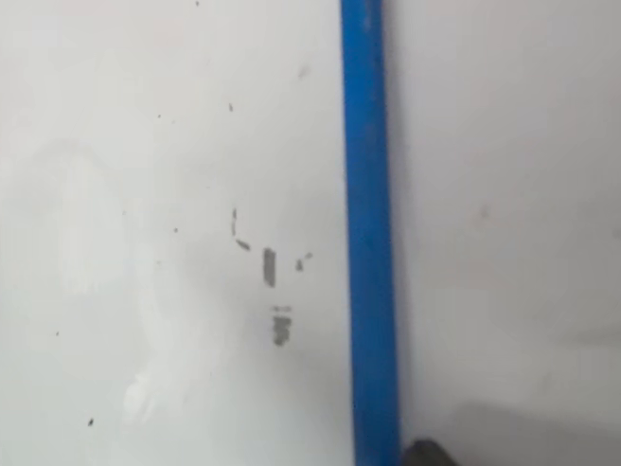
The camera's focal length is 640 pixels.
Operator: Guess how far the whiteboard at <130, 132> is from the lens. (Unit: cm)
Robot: 15.2 centimetres
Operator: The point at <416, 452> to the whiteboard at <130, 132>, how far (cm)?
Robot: 9.4 centimetres
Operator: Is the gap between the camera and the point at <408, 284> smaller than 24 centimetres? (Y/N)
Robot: Y
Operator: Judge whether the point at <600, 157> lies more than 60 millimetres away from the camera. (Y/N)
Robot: Y
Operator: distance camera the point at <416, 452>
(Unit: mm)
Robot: 99 millimetres
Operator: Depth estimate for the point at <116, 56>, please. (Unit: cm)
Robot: 15.7 centimetres
